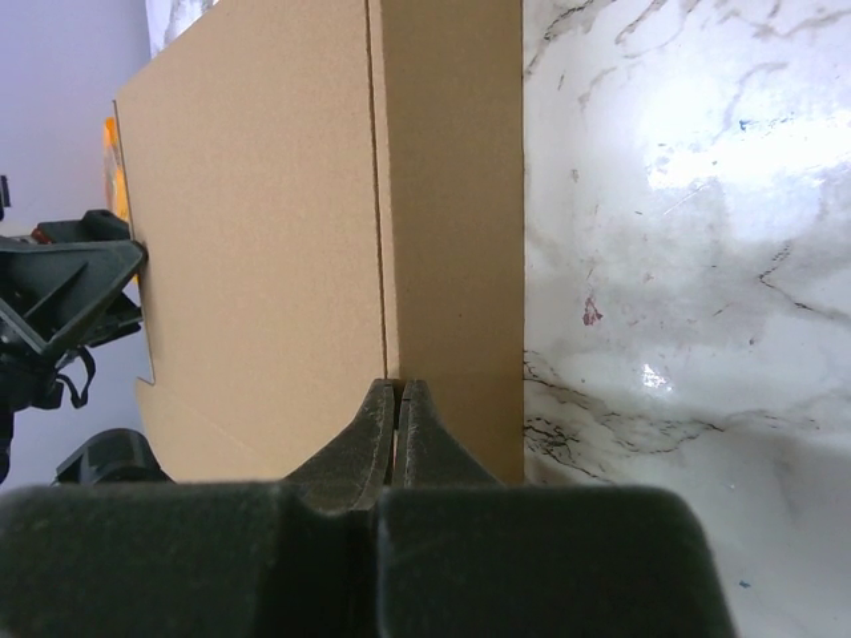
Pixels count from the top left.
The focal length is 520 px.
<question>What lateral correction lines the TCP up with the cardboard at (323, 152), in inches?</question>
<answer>Left: 1.0in</answer>
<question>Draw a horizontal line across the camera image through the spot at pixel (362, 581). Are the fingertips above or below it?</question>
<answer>Above</answer>
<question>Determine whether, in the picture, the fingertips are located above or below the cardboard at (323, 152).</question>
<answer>Below</answer>
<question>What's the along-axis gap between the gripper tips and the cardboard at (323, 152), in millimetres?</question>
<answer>58mm</answer>
